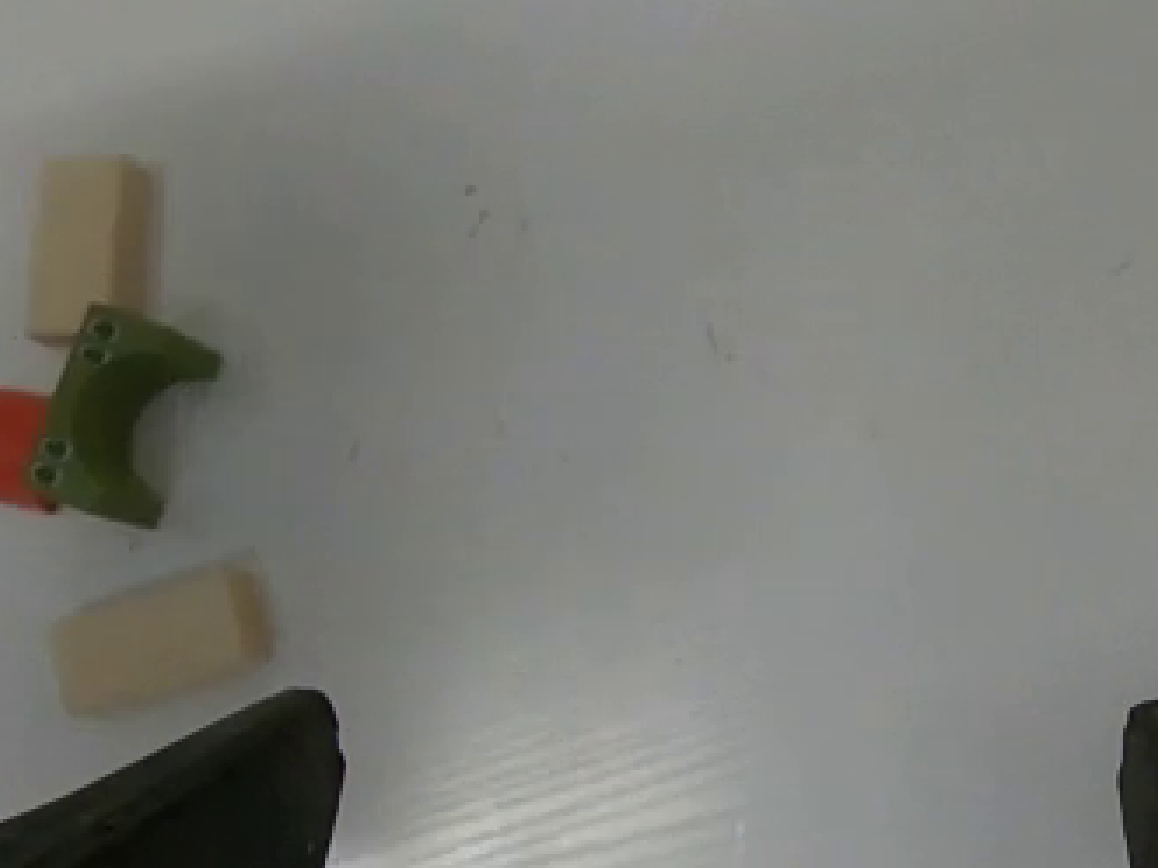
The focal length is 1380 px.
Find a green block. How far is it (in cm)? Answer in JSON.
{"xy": [127, 358], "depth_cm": 40.7}
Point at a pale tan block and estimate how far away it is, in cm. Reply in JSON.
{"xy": [166, 638], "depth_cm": 40.8}
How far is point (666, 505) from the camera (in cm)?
41.0
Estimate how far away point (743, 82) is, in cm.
42.6
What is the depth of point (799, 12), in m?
0.427
